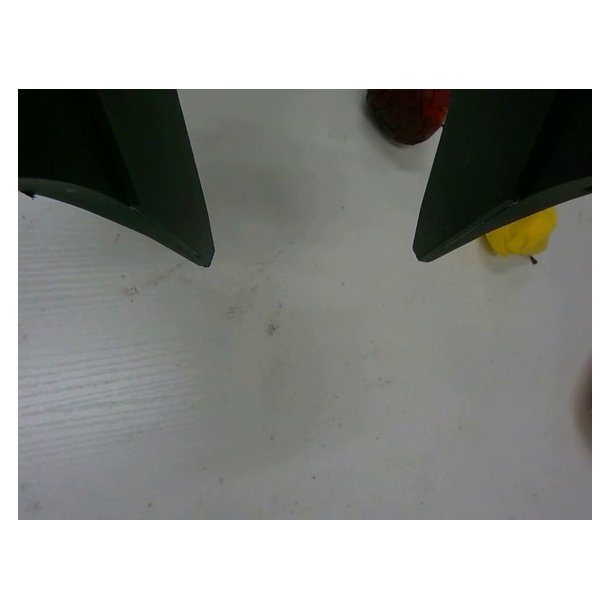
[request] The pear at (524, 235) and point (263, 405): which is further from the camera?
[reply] the pear at (524, 235)
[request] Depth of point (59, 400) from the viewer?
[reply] 199 mm
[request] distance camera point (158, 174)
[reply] 92 mm
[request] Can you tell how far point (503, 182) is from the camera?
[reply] 84 mm
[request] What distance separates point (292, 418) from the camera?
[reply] 262 mm
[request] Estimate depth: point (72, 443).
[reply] 201 mm
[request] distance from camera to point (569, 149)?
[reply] 64 mm
